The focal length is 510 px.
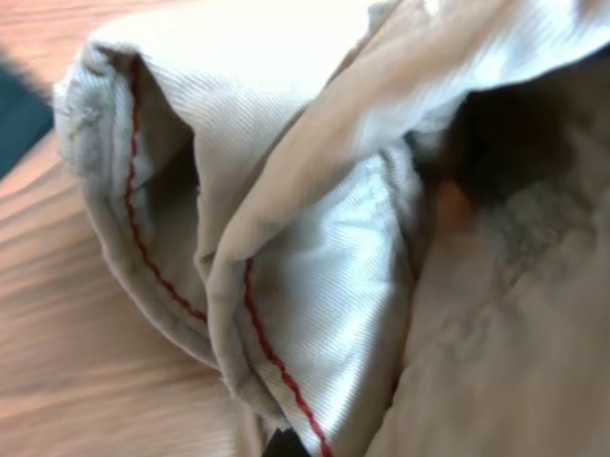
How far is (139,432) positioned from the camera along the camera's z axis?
26.6 cm

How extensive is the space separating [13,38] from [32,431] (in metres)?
0.18

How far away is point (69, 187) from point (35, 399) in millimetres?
103

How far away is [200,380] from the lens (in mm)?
268

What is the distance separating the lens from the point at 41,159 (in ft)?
0.83

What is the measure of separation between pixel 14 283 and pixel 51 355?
3.8cm

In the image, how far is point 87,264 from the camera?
0.846 feet

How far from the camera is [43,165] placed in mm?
253

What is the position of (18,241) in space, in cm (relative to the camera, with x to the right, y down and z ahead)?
(-13.3, 0.6, 25.4)

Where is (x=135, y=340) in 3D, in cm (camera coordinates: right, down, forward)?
(-8.3, 5.5, 26.3)

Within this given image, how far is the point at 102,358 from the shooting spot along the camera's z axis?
0.858 ft

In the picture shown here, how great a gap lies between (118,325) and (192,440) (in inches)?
2.78

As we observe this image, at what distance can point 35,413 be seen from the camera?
0.851 feet

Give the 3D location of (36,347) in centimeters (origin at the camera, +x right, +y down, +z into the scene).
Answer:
(-12.7, 5.7, 25.8)

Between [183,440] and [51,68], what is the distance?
0.630ft

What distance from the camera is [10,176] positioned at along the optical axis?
252 millimetres

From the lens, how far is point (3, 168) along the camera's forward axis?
24.9cm
